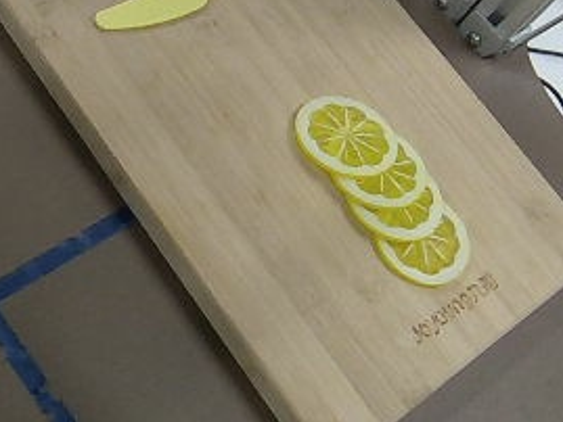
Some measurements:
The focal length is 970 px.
* **pixel column 40, row 178 range from camera:** 48 cm
* **distance camera to pixel column 218, row 237:** 48 cm
* **estimated depth of pixel column 335, row 80:** 57 cm
